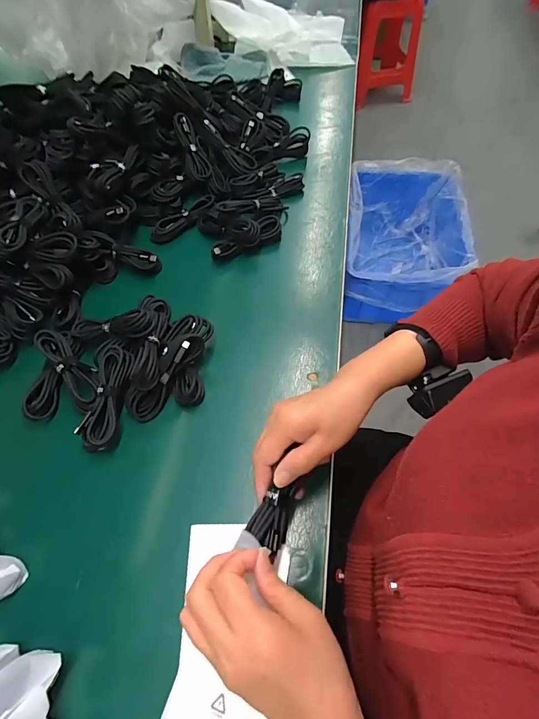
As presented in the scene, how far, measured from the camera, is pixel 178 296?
531mm

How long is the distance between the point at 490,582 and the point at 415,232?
1.72m

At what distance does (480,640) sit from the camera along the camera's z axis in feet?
0.57

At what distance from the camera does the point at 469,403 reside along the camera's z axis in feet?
0.82

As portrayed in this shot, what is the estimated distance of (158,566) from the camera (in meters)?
0.36

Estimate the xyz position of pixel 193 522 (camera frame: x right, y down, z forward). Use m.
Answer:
(-0.076, 0.164, 0.377)

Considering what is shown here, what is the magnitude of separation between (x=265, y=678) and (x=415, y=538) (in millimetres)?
124

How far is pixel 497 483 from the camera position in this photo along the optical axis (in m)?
0.20

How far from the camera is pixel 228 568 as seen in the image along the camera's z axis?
0.26 meters

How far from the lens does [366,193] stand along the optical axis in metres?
1.62

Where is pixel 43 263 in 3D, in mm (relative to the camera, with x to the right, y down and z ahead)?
(-282, -120, 468)

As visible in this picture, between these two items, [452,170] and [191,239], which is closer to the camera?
[191,239]

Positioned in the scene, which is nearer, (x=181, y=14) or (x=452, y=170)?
(x=181, y=14)

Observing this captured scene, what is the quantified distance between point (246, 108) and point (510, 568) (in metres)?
0.75

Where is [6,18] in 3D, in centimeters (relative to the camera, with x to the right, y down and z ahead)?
(-49.2, -63.7, 70.0)

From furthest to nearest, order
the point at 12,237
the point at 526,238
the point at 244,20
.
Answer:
the point at 526,238 > the point at 244,20 > the point at 12,237

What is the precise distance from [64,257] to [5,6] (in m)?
0.65

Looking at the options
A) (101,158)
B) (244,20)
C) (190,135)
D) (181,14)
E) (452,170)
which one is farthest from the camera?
(452,170)

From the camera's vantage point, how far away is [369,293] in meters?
1.29

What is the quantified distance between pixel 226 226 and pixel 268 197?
0.10 m

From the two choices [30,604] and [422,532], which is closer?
[422,532]

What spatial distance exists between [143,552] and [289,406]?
205mm

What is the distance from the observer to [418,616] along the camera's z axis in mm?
204
